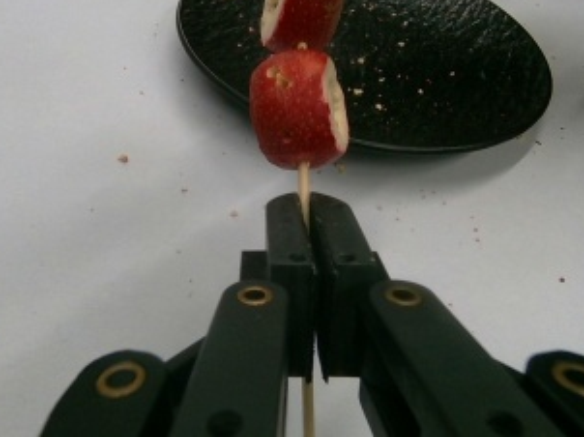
So how far away from us is the red cored fruit located at (296, 93) in this picture? Approximately 0.084 m
To pick up the red cored fruit located at (296, 93), how wide is it across? Approximately 0.020 m
Please report the distance between the lens and the round black plate. Approximately 0.236 m
